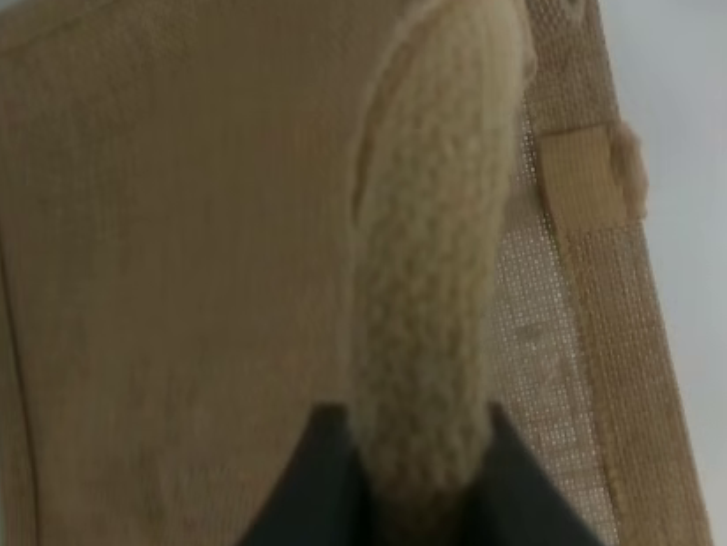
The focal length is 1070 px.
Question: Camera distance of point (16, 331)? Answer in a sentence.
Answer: I'd say 45.6 centimeters.

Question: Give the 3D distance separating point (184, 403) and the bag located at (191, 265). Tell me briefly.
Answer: About 5.3 centimeters, straight-line.

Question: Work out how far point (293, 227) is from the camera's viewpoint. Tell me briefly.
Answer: About 39.8 centimeters from the camera.

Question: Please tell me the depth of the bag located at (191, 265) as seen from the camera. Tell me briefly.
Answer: 41.6 centimeters from the camera.

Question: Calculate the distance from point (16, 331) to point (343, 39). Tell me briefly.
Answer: Roughly 19.1 centimeters.

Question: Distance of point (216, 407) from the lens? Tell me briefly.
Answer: 41.3 centimeters.

